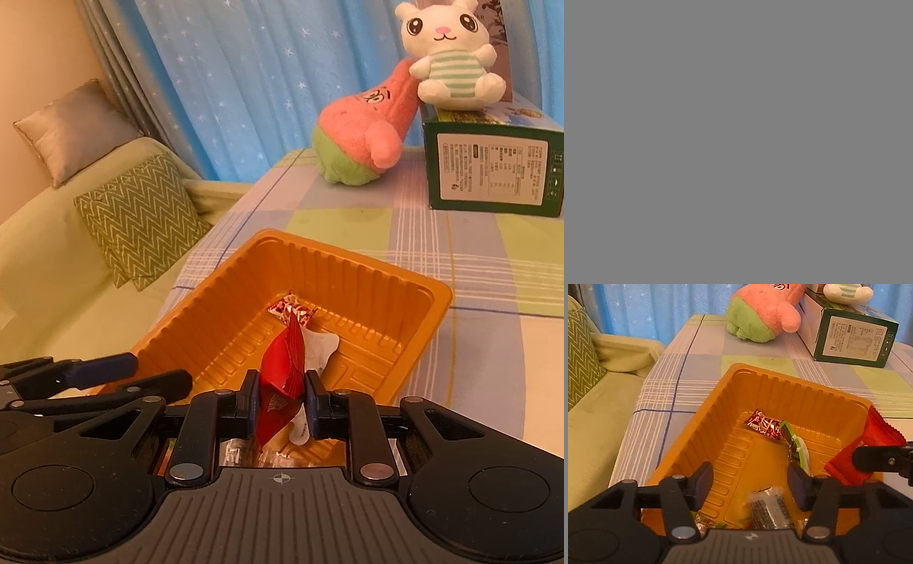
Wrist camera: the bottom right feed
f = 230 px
- closest to lens, the red snack packet at (876,433) or the green-and-white packet at (796,447): the red snack packet
- shallower of point (670,377) and the red foil candy at (765,424): the red foil candy at (765,424)
- camera range to the green box at (849,338): 43.8 centimetres
- depth to point (872,488): 8.1 centimetres
- the green-and-white packet at (796,447) to point (670,377) straight line: 26.1 centimetres
- estimated depth of the orange plastic tray at (788,388): 31.3 centimetres
